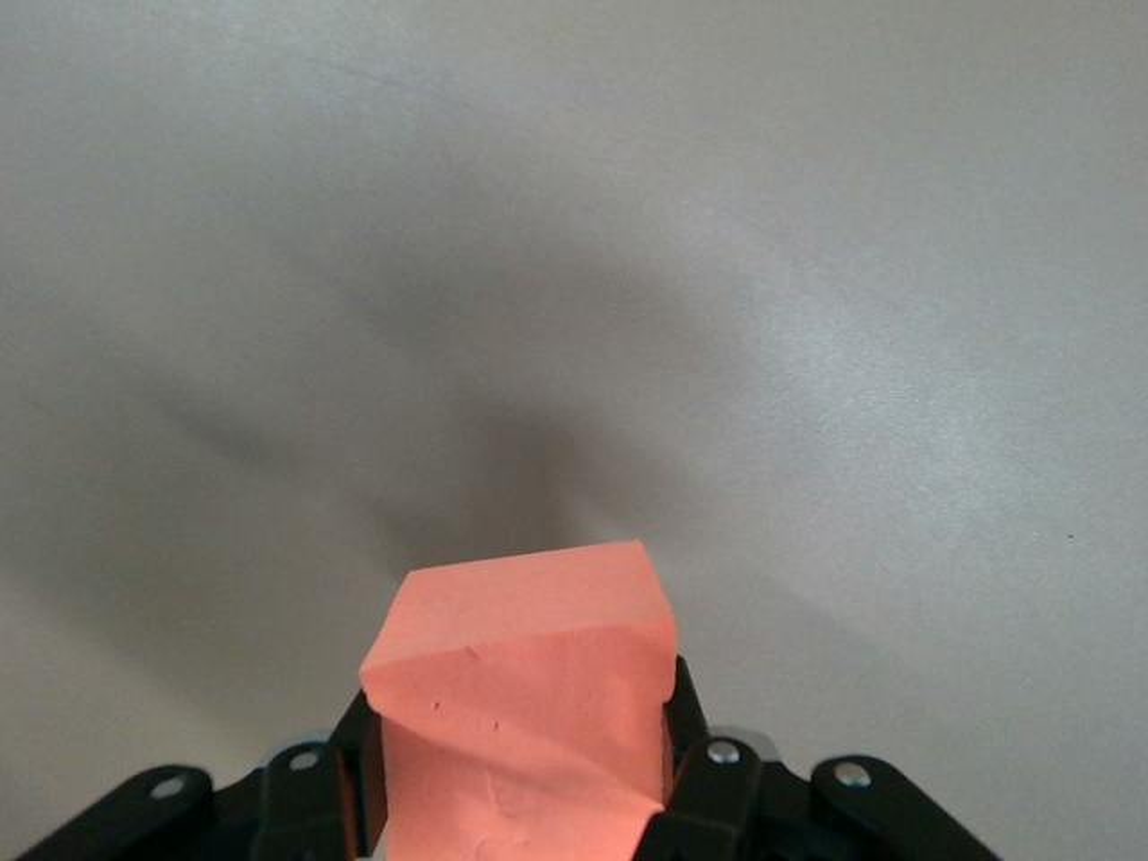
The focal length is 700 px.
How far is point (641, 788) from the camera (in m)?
0.131
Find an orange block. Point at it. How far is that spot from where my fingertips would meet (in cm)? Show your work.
Where the fingertips would meet: pixel (532, 686), depth ≈ 16.4 cm
Orange block: pixel (515, 673), depth ≈ 12.9 cm
Forward = object depth − fingertip depth = 12.9 − 16.4 = -3.5 cm
Right of the fingertips ≈ -0.1 cm
Down from the fingertips ≈ -1.5 cm
Total distance = √(forward² + right² + down²) = √((-3.5)² + (-0.1)² + (-1.5)²) = 3.8 cm
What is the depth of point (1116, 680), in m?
0.246
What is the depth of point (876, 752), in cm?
26.2
